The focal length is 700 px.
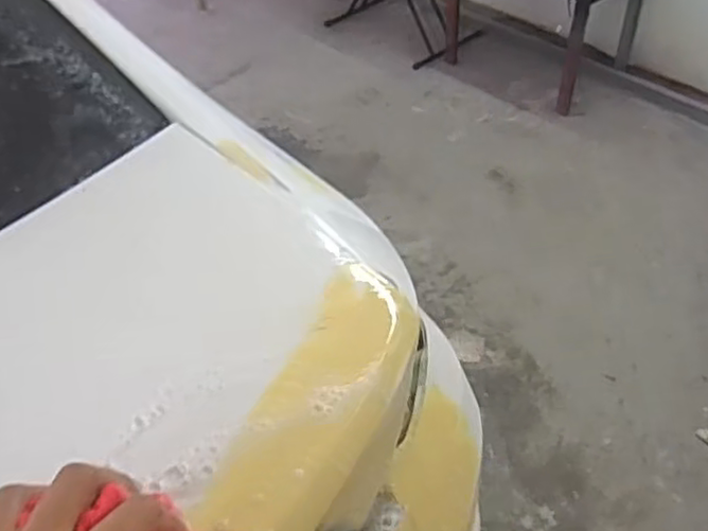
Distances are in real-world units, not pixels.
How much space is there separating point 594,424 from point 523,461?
0.756ft

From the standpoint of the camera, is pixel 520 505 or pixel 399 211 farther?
pixel 399 211

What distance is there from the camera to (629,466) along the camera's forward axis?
1648 mm

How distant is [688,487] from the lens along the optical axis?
5.227 feet

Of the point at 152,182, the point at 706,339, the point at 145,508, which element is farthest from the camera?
the point at 706,339

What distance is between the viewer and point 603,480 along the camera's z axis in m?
1.626

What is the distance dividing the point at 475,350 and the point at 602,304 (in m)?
0.435

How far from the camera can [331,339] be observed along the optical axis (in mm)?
508

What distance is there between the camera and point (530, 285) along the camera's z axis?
214.6 centimetres

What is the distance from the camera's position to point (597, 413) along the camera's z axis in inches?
69.19

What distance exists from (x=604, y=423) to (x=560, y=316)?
397 mm

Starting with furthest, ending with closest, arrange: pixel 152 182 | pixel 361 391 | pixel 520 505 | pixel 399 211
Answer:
1. pixel 399 211
2. pixel 520 505
3. pixel 152 182
4. pixel 361 391

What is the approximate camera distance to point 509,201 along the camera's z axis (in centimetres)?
227.2

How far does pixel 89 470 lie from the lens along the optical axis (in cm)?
36.0

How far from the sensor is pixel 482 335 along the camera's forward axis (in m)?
1.991

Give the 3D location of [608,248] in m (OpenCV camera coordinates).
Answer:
(0.825, -0.056, 2.183)

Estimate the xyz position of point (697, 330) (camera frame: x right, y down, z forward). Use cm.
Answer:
(100.4, 18.8, 193.2)

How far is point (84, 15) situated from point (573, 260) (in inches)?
67.48

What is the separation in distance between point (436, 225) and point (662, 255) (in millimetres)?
769

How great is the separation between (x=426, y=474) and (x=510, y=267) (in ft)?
5.035

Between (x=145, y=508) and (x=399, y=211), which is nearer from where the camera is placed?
(x=145, y=508)

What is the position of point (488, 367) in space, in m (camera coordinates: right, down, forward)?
(0.373, 0.283, 1.906)

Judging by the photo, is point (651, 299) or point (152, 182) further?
point (651, 299)
